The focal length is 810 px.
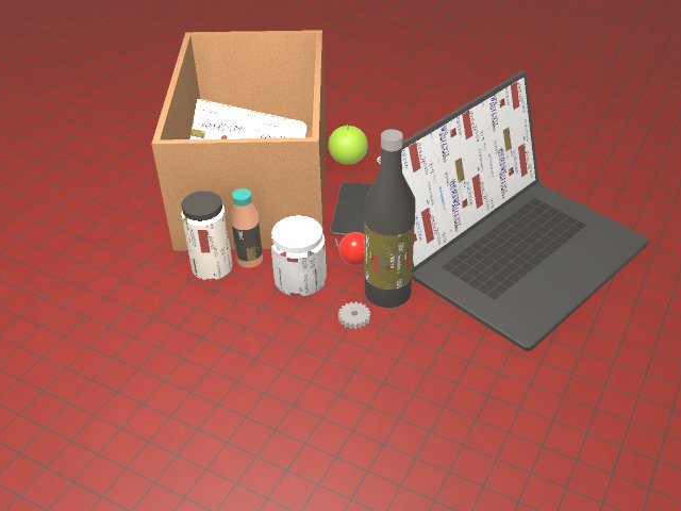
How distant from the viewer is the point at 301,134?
4.471 ft

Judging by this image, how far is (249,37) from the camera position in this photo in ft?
5.092

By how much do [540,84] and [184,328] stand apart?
101.0 cm

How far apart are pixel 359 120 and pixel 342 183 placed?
236 millimetres

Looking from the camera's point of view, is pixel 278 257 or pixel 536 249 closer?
pixel 278 257

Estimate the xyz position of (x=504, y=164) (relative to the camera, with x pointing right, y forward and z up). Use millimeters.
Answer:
(292, 1442, 162)

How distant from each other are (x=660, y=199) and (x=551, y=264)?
0.305 meters

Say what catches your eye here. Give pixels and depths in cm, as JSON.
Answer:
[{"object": "box", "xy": [241, 124], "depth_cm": 134.3}, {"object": "bottle", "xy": [389, 229], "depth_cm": 119.4}, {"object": "laptop", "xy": [504, 221], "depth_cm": 143.9}, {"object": "gear", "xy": [354, 315], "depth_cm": 127.7}]

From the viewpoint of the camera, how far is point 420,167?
4.254 feet

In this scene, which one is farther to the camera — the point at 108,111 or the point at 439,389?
the point at 108,111

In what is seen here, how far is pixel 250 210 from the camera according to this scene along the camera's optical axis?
51.70 inches

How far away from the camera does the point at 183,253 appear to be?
4.626 feet

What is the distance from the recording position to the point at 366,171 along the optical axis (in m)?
1.581

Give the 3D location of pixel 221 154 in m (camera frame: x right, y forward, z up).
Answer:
(-0.187, 1.285, 0.158)

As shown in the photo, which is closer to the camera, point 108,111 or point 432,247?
point 432,247

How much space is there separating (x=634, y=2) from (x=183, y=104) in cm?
130.7

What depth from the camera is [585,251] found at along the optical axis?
1375 millimetres

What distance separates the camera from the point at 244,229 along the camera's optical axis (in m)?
1.324
